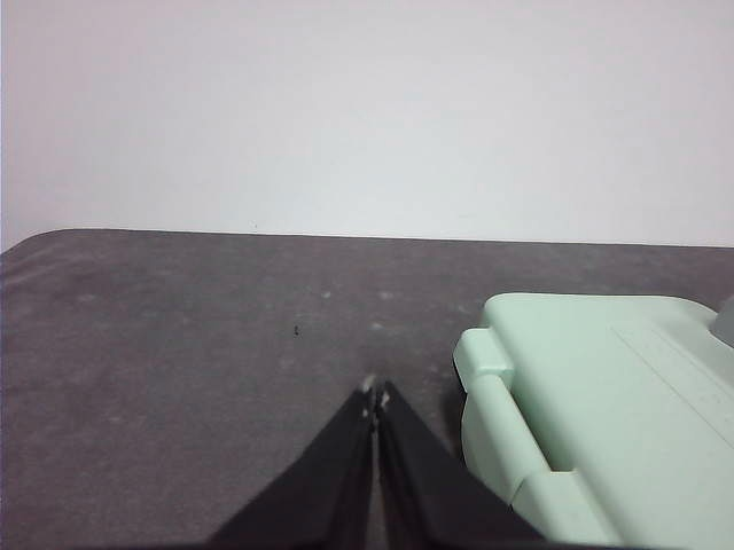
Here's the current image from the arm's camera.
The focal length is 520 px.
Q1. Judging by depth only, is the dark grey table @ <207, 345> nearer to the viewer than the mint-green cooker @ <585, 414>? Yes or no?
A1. no

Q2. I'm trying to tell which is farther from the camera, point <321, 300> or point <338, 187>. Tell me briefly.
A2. Point <338, 187> is further away.

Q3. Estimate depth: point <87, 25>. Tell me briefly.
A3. I'd estimate 23.5 inches.

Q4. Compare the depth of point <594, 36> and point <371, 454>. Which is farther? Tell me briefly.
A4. Point <594, 36> is the farther one.

